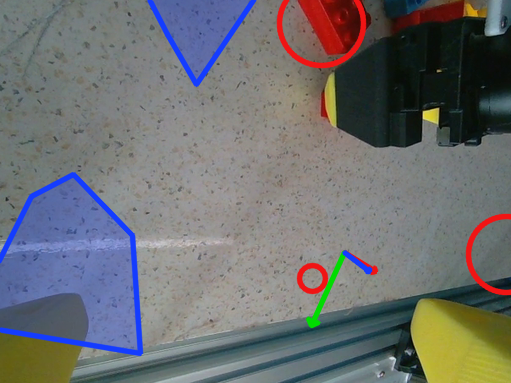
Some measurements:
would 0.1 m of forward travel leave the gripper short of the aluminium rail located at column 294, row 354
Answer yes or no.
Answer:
Yes
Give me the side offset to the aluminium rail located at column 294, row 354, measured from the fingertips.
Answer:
From here, 0.047 m right.
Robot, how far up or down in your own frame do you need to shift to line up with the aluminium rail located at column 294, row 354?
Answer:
A correction of 0.221 m down.
